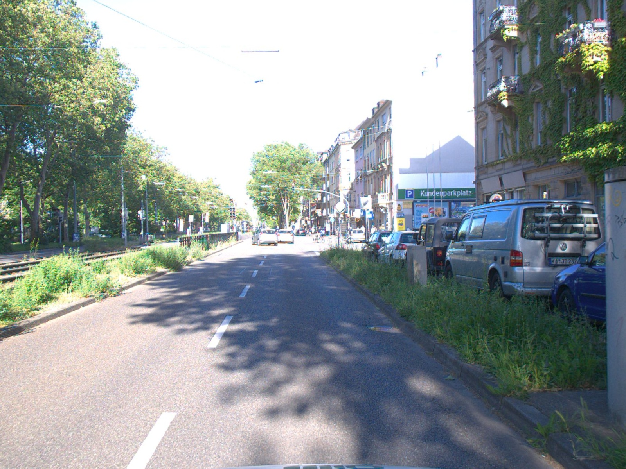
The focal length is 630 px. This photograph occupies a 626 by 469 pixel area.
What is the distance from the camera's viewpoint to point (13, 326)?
29.6ft

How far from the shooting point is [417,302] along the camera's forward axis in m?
10.6

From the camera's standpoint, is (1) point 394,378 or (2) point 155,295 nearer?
(1) point 394,378

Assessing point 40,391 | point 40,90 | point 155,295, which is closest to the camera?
point 40,391

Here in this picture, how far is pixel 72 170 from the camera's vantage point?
66.1 meters

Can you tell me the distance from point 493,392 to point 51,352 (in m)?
5.29

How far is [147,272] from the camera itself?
19396mm

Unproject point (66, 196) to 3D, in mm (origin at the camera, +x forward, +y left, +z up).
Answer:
(65575, 25788, 3818)

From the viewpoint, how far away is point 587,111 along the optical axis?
25470 mm

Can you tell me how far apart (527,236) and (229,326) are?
18.2 feet

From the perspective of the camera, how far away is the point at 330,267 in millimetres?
25706

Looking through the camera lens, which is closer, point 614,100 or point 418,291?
point 418,291

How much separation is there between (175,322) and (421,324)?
13.0ft

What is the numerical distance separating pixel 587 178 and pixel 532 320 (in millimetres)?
20306

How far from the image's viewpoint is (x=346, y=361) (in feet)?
24.9

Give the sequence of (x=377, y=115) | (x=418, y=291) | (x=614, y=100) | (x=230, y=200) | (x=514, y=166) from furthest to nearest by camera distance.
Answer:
(x=377, y=115)
(x=230, y=200)
(x=514, y=166)
(x=614, y=100)
(x=418, y=291)

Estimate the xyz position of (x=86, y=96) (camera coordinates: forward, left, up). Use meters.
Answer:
(43.56, 15.73, 9.13)

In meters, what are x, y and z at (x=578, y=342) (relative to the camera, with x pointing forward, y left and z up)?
(6.22, -2.58, -1.00)

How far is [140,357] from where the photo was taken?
7.56 metres

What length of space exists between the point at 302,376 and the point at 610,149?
20017 mm

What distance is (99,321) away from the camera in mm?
10358

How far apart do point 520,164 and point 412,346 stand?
25701mm

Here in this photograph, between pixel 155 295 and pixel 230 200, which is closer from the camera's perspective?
pixel 155 295
